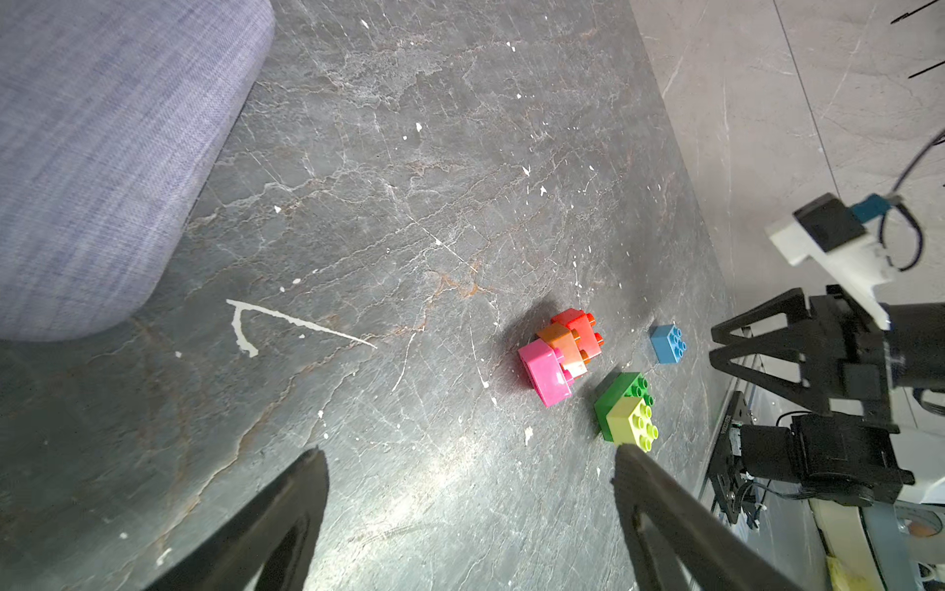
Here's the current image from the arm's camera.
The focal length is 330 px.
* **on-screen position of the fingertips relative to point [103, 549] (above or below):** above
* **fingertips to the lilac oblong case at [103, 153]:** 140 mm
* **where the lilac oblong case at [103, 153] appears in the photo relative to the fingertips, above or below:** above
